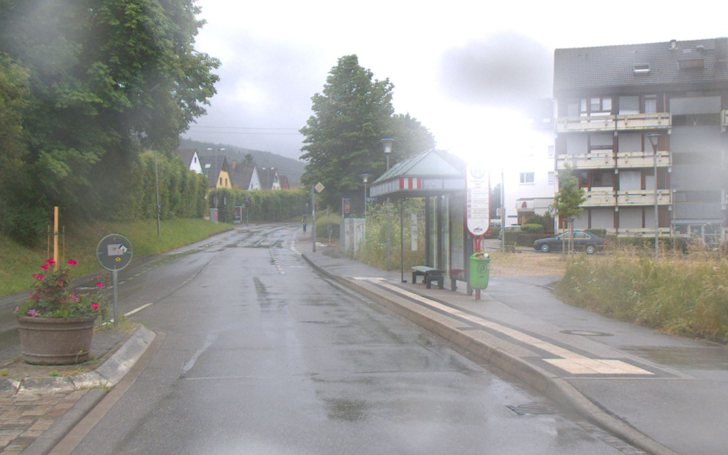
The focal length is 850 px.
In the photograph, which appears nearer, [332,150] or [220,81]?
[220,81]

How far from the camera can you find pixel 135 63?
3134cm

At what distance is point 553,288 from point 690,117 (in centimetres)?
4758

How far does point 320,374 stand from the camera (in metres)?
9.11

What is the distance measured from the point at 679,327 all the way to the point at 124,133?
1149 inches

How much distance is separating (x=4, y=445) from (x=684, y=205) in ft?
206

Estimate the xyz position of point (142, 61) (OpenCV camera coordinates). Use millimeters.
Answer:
(-8309, -5919, 31817)

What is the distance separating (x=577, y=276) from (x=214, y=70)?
2302 cm

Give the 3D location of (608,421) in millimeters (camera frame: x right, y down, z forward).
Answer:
(2002, 1509, 6934)

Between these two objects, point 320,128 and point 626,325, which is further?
point 320,128

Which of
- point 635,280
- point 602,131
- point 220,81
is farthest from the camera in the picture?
point 602,131

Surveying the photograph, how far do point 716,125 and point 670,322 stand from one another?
2159 inches

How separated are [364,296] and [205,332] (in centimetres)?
678

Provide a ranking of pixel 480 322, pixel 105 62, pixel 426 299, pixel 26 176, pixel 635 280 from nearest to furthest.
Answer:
pixel 480 322
pixel 635 280
pixel 426 299
pixel 26 176
pixel 105 62

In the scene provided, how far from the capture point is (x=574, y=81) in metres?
66.4

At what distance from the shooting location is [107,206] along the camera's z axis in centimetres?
3962

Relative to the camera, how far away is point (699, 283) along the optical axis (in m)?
13.7

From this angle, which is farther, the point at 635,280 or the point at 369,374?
the point at 635,280

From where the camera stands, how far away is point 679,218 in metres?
63.6

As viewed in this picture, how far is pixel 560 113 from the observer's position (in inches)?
2594

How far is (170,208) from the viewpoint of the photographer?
70075 mm

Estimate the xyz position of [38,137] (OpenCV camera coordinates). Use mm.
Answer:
(-11398, -3002, 29731)

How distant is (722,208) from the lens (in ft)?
206
